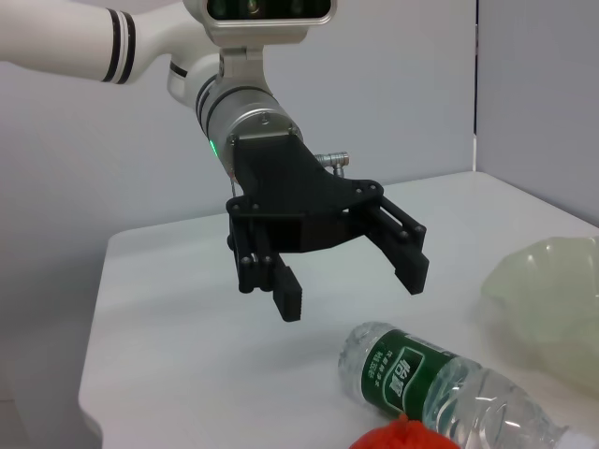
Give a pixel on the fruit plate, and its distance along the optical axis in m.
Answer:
[551, 298], 0.523 m

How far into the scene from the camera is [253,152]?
0.352 meters

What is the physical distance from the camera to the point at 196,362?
514mm

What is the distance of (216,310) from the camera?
1.959ft

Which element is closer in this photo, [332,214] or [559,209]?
[332,214]

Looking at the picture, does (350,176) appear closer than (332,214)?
No

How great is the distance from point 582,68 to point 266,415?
0.549 meters

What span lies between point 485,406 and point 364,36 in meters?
0.605

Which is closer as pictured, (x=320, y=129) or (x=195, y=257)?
(x=195, y=257)

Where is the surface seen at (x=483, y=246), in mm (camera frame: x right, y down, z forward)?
(212, 25, 679)

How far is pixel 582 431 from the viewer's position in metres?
0.396

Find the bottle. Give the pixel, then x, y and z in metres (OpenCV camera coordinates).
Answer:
(440, 383), at (0.089, 0.104, 0.376)

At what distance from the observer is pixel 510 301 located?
49.7 cm

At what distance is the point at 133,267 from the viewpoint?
0.711 metres

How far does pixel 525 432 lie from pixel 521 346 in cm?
15.6

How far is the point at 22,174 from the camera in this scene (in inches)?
30.65

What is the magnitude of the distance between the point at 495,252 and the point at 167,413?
0.409 m

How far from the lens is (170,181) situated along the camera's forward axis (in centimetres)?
83.7

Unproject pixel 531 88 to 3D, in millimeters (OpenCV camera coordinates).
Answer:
(307, -187, 779)
